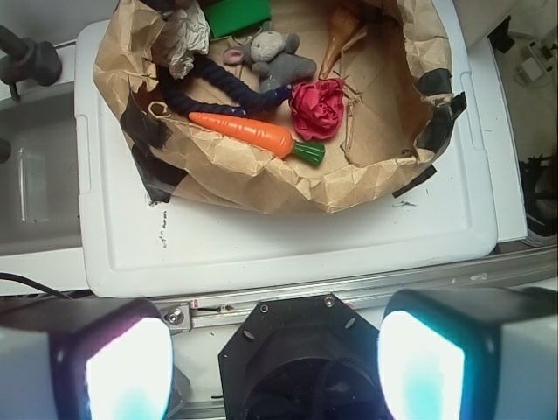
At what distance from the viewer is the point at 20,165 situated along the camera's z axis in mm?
304

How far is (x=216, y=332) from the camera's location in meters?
0.283

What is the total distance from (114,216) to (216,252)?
0.109 m

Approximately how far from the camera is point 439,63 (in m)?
0.181

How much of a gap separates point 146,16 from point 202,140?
113mm

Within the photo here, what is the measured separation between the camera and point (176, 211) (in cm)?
28.6

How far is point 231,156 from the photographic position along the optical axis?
0.191m

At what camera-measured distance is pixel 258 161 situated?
0.190 m

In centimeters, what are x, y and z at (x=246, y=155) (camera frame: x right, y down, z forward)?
(-1.2, -3.9, 19.1)

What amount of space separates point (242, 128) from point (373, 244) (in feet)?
0.554

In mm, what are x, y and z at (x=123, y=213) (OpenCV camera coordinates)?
(-143, 0, 287)

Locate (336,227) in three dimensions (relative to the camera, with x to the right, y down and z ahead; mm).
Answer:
(70, 13, 283)

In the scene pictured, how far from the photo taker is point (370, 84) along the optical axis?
28.7cm

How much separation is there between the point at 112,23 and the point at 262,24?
5.75 inches

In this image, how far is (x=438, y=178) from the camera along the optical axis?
0.938 ft

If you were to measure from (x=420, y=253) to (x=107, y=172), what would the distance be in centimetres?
32.5

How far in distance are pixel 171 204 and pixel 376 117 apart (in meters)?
0.222

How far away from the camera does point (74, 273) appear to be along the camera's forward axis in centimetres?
29.6
